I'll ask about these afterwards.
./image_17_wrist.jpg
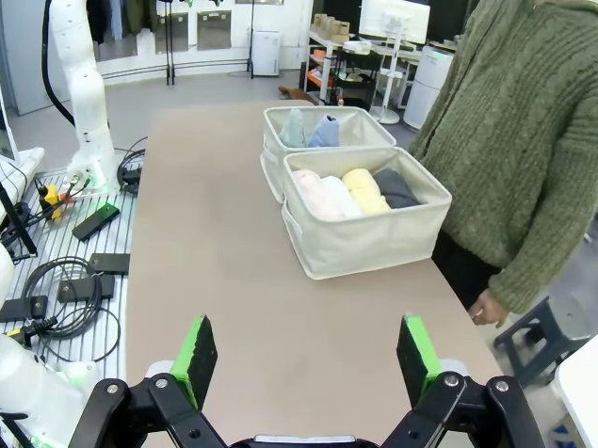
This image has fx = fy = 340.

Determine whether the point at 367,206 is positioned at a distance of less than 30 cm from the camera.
no

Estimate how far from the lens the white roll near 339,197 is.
Roughly 67 cm.

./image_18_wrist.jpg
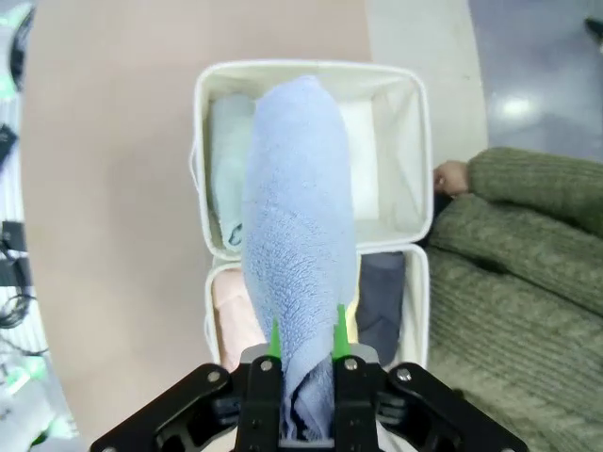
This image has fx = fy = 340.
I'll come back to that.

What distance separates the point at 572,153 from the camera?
180 cm from the camera.

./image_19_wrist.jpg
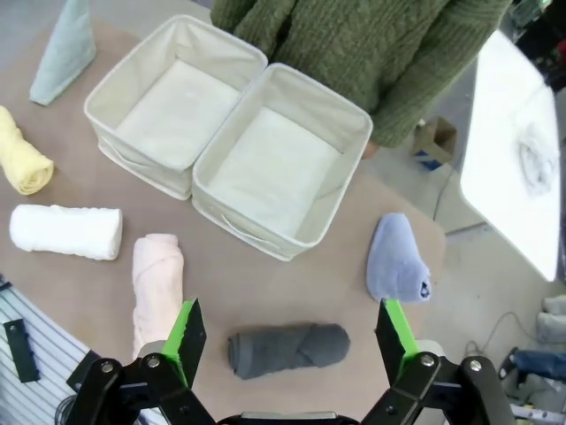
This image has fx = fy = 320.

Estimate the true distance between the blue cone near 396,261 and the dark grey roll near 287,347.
Best guess: 24 cm.

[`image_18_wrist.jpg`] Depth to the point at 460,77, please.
The point at 460,77 sits about 149 cm away.

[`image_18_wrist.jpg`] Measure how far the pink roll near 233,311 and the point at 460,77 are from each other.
I'd say 167 cm.

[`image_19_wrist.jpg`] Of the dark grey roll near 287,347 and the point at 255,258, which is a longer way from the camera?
The point at 255,258 lies farther out.

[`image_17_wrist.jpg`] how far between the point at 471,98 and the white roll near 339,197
Close to 33 cm.

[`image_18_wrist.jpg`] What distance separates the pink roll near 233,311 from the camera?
41 cm from the camera.

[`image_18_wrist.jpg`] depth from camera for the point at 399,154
It's about 46 cm away.

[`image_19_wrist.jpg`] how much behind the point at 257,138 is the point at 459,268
About 121 cm further away.

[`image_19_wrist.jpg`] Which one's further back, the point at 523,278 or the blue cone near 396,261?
The point at 523,278 sits farther back.

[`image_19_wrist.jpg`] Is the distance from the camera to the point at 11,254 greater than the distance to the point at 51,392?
no

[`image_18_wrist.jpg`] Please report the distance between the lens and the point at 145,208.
About 47 cm from the camera.

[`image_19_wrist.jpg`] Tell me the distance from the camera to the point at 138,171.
Estimated at 55 cm.

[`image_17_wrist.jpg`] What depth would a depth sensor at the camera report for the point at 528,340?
Maybe 152 cm.

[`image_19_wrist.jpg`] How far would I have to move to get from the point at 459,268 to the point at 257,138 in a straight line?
176 cm

